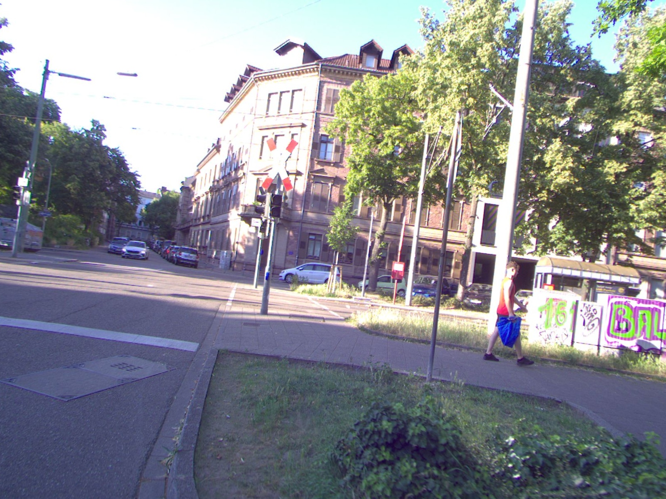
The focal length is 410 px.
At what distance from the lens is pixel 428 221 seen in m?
33.1

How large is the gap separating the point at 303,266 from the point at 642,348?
72.4ft

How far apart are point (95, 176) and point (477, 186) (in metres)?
41.0

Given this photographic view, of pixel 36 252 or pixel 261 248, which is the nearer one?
pixel 36 252

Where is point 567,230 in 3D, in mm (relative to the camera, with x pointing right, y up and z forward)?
(12094, 912, 21049)

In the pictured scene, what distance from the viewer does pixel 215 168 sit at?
51.1m

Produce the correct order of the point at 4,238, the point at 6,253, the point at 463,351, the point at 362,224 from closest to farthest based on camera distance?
the point at 463,351 < the point at 6,253 < the point at 4,238 < the point at 362,224

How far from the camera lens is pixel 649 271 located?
3309 cm

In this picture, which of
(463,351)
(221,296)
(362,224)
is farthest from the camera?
(362,224)

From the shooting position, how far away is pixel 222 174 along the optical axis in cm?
4670

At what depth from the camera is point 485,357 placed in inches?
298

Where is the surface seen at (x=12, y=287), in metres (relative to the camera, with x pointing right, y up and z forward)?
(-7.32, -0.84, 9.45)

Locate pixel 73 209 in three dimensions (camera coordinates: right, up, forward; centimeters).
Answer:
(-2827, 414, 4525)

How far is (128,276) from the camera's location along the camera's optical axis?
16516 mm

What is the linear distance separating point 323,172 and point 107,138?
2832 centimetres

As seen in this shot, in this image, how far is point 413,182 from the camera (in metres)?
22.0

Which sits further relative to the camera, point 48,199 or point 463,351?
point 48,199

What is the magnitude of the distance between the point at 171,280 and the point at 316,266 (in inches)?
520

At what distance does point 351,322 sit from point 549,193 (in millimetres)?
15345

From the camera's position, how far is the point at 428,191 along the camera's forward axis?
996 inches

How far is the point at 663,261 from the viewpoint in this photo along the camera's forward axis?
33226 mm

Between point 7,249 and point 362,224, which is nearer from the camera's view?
point 7,249

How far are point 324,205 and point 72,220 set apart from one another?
1065 inches
